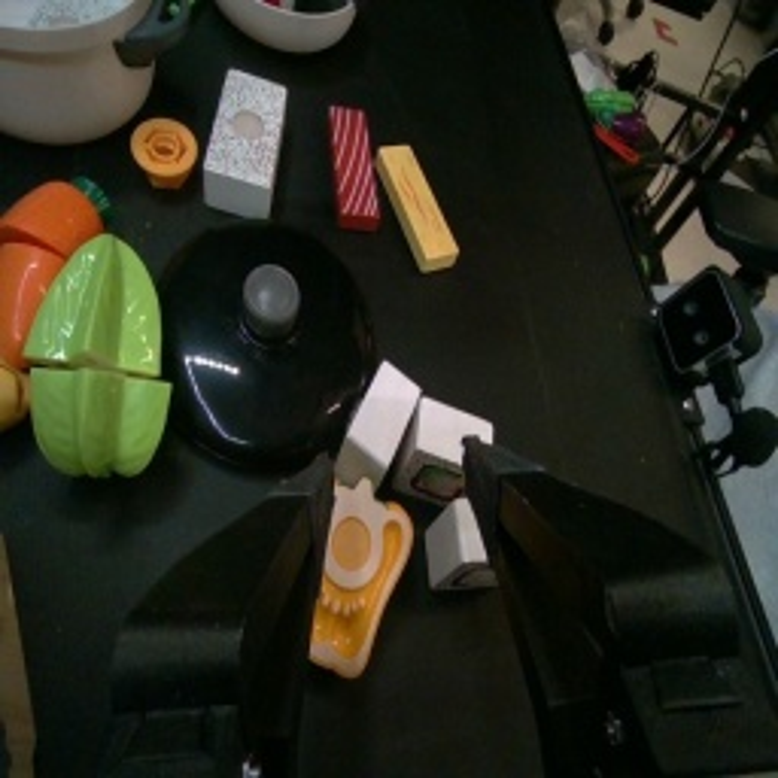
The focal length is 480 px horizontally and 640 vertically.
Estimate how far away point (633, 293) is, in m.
0.38
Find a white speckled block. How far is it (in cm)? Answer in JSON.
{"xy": [244, 147], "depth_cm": 28.0}
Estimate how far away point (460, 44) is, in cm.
43.8
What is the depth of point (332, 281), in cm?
26.0
